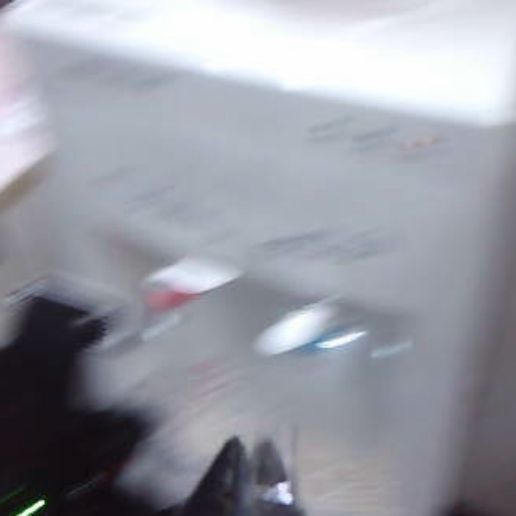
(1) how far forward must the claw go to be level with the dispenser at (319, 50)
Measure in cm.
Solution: 30.9
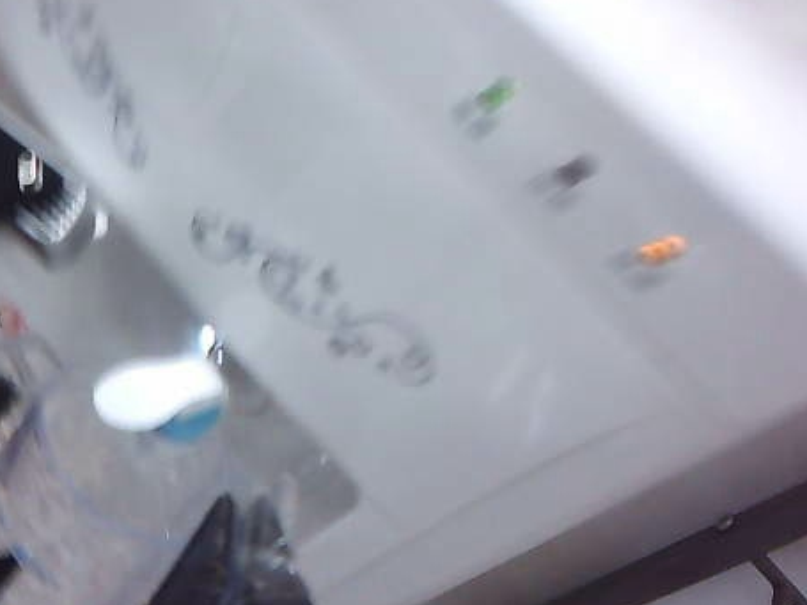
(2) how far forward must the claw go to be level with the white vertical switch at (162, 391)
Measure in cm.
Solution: 12.0
